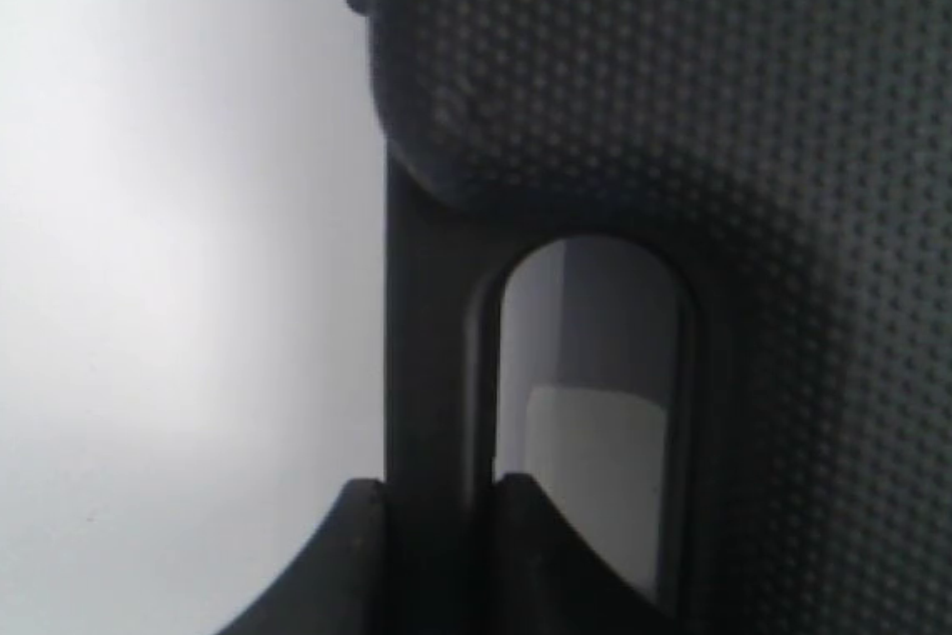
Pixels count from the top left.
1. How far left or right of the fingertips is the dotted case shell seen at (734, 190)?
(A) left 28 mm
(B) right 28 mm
(B) right 28 mm
